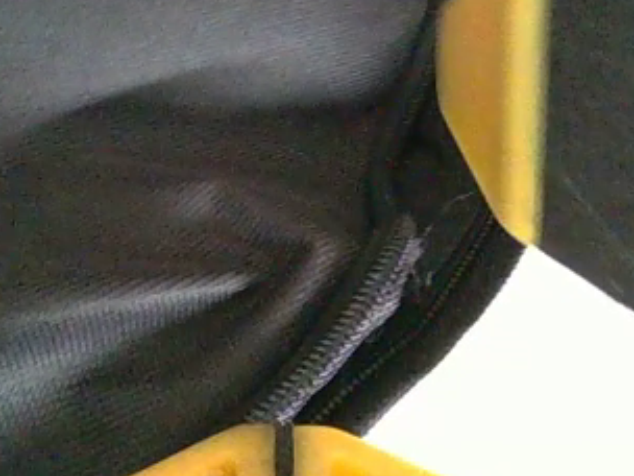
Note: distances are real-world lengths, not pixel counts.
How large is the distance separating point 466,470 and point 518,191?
264 mm

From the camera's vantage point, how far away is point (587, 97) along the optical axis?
0.087 meters

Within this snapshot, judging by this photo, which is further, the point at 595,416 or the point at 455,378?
the point at 595,416

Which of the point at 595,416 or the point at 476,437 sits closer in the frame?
the point at 476,437

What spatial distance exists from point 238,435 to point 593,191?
46mm

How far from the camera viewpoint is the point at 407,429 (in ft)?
1.045

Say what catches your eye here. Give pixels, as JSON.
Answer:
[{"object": "zipper", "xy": [355, 305]}]

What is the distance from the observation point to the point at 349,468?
8.3 cm

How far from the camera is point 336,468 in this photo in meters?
0.083

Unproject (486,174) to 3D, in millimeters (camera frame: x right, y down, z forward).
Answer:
(21, -8, 102)

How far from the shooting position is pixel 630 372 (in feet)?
1.286

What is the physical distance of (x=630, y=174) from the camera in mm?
86

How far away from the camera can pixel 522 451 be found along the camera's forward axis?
0.357 meters

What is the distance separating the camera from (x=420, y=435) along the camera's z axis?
12.69 inches

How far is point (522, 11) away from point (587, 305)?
0.299 m

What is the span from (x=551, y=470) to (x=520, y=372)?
0.169ft

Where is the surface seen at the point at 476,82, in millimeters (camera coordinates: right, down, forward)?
(20, -20, 103)
